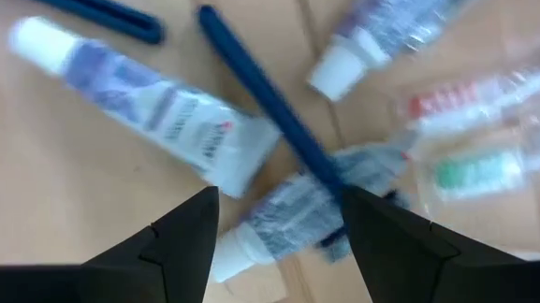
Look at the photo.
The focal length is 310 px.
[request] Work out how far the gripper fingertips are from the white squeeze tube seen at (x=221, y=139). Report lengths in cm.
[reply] 3.8 cm
